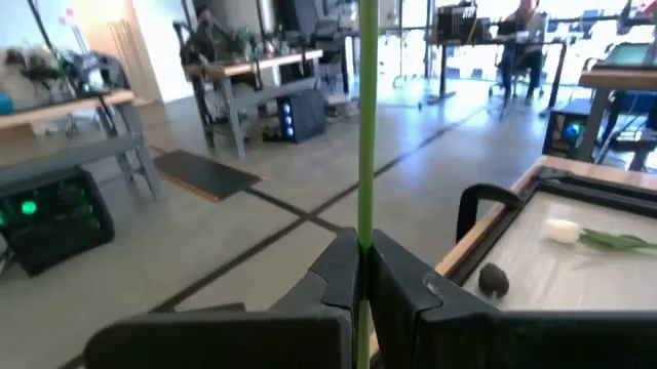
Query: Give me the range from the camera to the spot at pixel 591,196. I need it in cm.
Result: 57.2 cm
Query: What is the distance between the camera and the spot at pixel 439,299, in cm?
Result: 6.1 cm
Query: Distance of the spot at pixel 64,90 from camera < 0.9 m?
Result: no
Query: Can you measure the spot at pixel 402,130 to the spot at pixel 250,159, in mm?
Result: 1584 mm
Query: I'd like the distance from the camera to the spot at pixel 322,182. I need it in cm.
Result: 256.4 cm
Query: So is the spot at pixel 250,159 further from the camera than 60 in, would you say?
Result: yes
